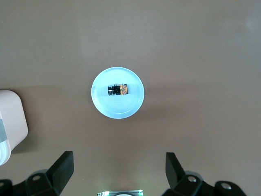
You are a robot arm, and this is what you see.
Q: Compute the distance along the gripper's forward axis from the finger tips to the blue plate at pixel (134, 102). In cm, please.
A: Looks like 41.3 centimetres.
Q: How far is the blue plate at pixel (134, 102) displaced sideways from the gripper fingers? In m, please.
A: From here, 0.027 metres to the right.
